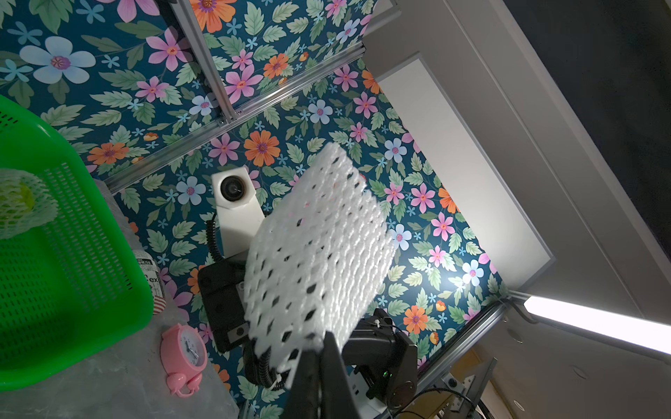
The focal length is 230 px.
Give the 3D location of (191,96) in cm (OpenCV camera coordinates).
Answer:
(-34.0, -27.6, 60.1)

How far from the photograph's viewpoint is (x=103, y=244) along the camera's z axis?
40.9 centimetres

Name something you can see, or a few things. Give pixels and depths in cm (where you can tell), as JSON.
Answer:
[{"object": "pink alarm clock", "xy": [185, 355], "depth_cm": 51.6}, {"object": "netted custard apple", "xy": [17, 203]}, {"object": "foam net", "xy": [315, 246]}]

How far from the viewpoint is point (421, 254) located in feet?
2.81

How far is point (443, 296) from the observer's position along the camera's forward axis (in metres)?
0.86

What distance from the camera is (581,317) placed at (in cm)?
64.1

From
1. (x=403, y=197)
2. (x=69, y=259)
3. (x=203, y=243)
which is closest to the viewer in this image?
(x=69, y=259)

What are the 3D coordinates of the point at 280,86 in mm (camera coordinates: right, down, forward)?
(-148, -391, 786)

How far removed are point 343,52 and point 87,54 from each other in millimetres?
699

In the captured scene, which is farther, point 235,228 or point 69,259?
point 69,259

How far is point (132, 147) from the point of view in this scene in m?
0.63

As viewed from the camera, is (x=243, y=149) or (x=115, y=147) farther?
(x=243, y=149)

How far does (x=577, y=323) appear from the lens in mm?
639

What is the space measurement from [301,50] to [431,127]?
57.5 centimetres

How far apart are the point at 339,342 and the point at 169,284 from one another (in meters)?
0.79

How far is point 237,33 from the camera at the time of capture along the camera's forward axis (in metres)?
0.51

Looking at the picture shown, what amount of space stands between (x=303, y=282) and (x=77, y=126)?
65.8 centimetres

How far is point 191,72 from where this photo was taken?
537 millimetres
